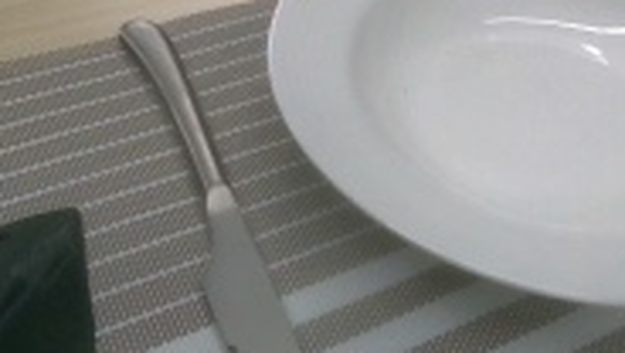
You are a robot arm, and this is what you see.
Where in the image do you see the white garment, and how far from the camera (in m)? I can't see the white garment here.
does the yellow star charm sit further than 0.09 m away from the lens I can't tell, because I don't see any yellow star charm.
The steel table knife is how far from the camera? Approximately 0.225 m.
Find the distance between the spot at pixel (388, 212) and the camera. 0.213 m, roughly.
